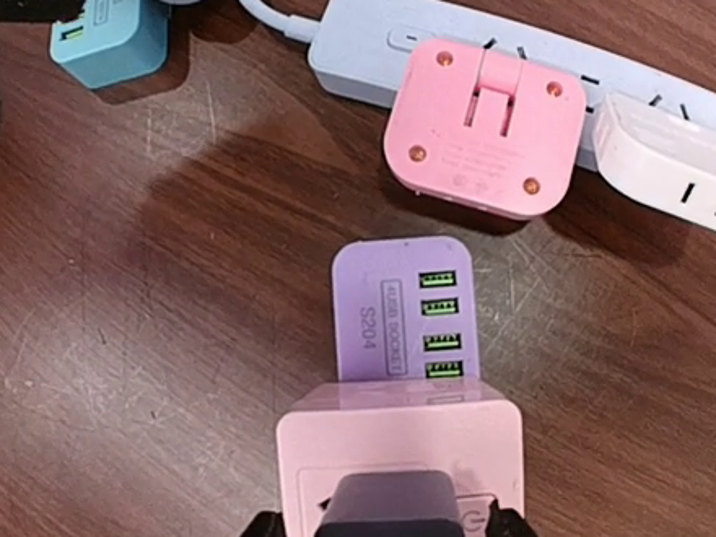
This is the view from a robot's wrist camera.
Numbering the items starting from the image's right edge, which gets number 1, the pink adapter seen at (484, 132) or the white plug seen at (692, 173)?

the white plug

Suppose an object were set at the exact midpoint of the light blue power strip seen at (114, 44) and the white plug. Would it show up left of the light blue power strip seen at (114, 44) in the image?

no

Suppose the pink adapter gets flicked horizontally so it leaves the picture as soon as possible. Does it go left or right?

right

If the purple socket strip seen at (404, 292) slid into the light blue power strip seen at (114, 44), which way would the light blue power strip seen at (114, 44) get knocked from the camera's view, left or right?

left

